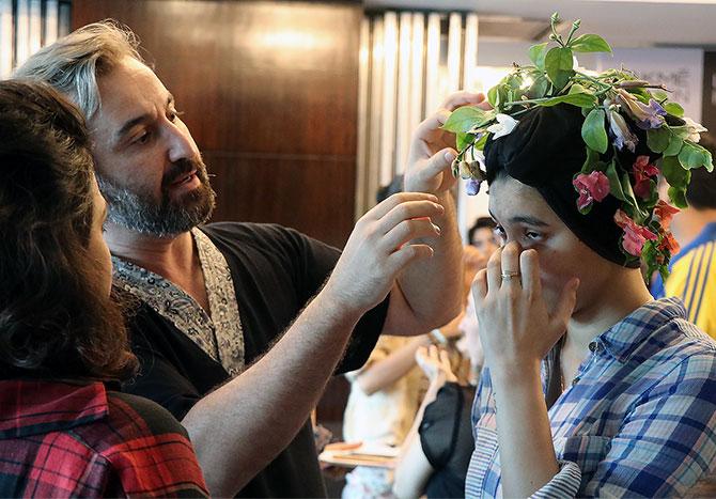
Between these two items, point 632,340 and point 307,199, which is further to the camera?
point 307,199

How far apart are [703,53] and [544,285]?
19.3 feet

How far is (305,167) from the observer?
6.07 metres

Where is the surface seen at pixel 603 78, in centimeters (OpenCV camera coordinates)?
(38, -27, 154)

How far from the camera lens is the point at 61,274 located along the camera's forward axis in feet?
3.57

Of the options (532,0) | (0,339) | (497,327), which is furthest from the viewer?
(532,0)

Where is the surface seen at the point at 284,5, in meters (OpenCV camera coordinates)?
(-0.44, -1.47, 6.00)

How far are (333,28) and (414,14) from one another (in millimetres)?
654

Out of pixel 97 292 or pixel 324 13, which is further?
pixel 324 13

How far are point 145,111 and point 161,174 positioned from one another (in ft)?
0.41

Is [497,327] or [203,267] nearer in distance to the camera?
[497,327]

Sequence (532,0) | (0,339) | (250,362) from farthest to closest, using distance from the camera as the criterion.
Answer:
(532,0), (250,362), (0,339)

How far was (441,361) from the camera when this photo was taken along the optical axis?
3180mm

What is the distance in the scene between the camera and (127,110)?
1.91 meters

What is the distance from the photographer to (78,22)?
5.76m

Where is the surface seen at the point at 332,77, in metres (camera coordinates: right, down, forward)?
(-0.15, -1.05, 6.05)

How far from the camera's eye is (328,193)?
6098mm

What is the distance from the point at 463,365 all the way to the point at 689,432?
254cm

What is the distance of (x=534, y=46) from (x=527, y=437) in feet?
1.99

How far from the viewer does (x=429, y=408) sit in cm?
275

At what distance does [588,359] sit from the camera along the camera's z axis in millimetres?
1521

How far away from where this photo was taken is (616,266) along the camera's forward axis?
1525mm

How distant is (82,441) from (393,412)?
119 inches
